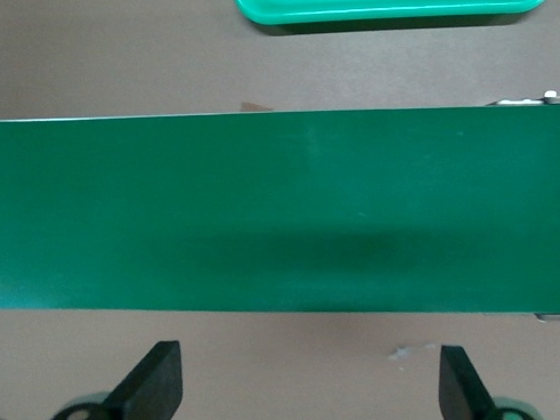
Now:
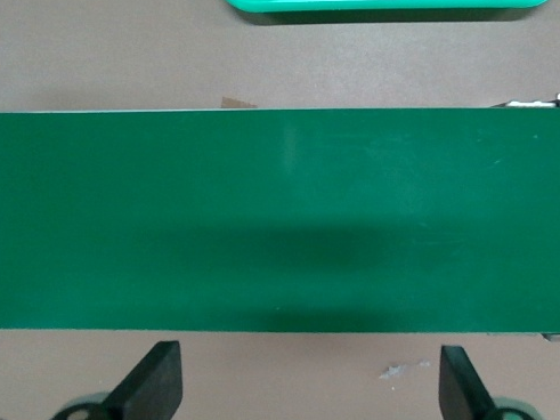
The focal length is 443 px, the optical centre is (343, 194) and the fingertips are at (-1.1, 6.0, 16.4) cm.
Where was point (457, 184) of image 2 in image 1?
[453, 178]
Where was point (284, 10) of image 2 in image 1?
[296, 22]
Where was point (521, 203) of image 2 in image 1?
[513, 194]
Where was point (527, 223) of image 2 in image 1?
[518, 212]
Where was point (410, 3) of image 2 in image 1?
[410, 12]
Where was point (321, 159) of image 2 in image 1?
[327, 157]
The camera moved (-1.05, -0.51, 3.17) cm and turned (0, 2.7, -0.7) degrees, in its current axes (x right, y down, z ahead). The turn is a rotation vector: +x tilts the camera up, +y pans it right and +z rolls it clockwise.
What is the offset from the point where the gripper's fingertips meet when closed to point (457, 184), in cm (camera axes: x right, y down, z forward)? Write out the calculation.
In image 1: (453, 178)
Lens distortion: small
With the camera's turn undone = (453, 178) rotated by (0, -2.7, 0.7) degrees = (431, 179)
Disparity in x = 431 - 457 = -26 px
Pixels from centre = 431 - 343 = 88 px
Depth = (focal length * move right - pixels from centre * move ahead) / disparity = (443 * (-1.05) - 88 * 3.17) / (-26) = (-465.15 - 278.96) / (-26) = -744.11 / (-26) = 28.6 cm
Right of the camera = (x - centre x) * depth / focal length = (457 - 343) * 28.6 / 443 = 7.4 cm
Down from the camera = (y - centre y) * depth / focal length = (184 - 194) * 28.6 / 443 = -0.6 cm
Offset = (right, down, depth) - fingertips = (7.4, -0.6, 28.6) - (-1.1, 6.0, 16.4) = (8.5, -6.6, 12.2) cm
Between the fingers? no
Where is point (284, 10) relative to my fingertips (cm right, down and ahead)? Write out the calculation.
In image 1: (296, 22)
Lens distortion: small
With the camera's turn undone = (296, 22) rotated by (0, -2.7, 0.7) degrees = (277, 20)
Disparity in y = 20 - 10 = 10 px
Pixels from centre = 20 - 194 = -174 px
Depth = (focal length * move down - pixels from centre * move ahead) / disparity = (443 * (-0.51) - (-174) * 3.17) / 10 = (-225.93 - (-551.58)) / 10 = 325.65 / 10 = 32.6 cm
Right of the camera = (x - centre x) * depth / focal length = (284 - 343) * 32.6 / 443 = -4.3 cm
Down from the camera = (y - centre y) * depth / focal length = (10 - 194) * 32.6 / 443 = -13.5 cm
Offset = (right, down, depth) - fingertips = (-4.3, -13.5, 32.6) - (-1.1, 6.0, 16.4) = (-3.2, -19.5, 16.2) cm
Between the fingers? no
